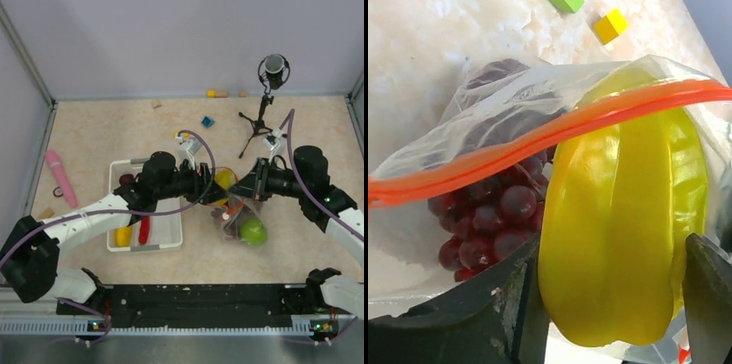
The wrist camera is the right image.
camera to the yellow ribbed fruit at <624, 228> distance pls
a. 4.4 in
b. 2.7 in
a.
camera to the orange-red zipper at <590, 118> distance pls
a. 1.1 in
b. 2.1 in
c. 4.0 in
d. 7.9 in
c.
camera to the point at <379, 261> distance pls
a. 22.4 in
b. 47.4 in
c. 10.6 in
c.
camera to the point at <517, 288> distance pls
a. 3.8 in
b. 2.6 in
a.
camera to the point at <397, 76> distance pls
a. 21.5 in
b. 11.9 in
b.
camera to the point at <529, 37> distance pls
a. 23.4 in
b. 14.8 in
b.
